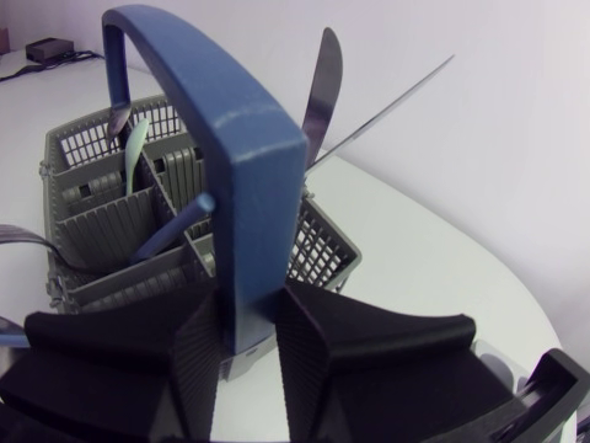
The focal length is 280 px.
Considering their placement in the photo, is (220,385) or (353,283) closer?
(220,385)

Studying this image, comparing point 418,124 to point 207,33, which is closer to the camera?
point 418,124

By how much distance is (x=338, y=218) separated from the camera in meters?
0.374

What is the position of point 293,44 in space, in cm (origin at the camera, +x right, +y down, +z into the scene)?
(0.6, -30.4, 41.5)

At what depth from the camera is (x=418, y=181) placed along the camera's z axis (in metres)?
0.471

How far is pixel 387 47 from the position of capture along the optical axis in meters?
0.362

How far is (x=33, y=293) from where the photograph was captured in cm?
16.9

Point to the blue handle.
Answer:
(229, 160)

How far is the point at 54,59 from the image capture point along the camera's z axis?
1.653ft

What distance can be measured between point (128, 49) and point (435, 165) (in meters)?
0.772

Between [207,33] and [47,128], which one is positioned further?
[207,33]

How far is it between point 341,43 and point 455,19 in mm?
200

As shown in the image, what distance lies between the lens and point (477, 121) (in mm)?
364

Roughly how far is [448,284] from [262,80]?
46.9 cm

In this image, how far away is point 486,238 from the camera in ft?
1.513

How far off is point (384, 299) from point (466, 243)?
25.4 cm

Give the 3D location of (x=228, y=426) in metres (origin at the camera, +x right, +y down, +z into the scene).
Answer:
(-0.045, 0.160, 0.169)

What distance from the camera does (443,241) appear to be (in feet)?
1.366
